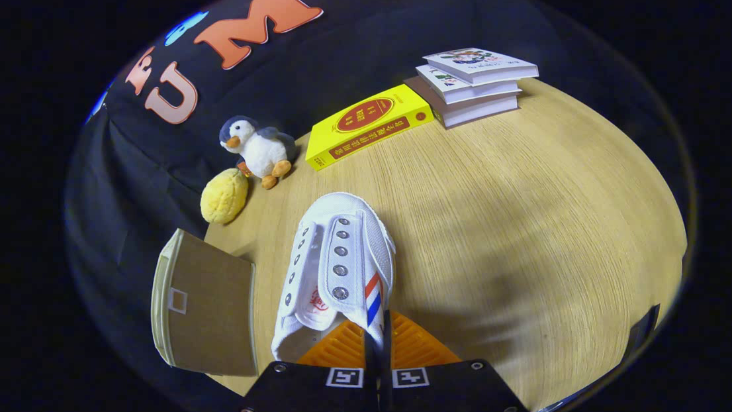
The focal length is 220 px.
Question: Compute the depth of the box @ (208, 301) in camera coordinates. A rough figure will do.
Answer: roughly 23 centimetres

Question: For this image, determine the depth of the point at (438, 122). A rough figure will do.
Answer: roughly 36 centimetres

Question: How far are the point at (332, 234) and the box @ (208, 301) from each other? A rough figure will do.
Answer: roughly 27 centimetres

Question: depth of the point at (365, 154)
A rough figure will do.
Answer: roughly 40 centimetres

